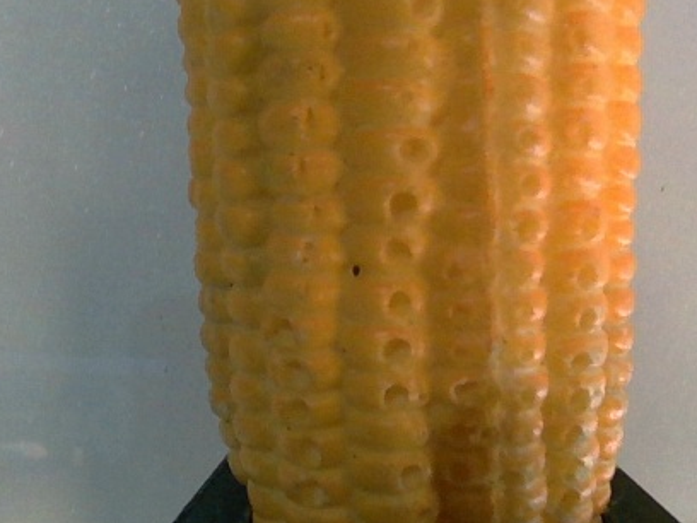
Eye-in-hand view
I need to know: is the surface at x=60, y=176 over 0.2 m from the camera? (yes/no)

no

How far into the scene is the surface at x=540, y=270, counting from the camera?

approx. 0.06 m

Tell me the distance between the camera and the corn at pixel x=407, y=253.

approx. 0.06 m

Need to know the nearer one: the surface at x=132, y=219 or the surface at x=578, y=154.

the surface at x=578, y=154

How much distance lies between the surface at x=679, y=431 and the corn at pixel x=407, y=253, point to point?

approx. 0.08 m

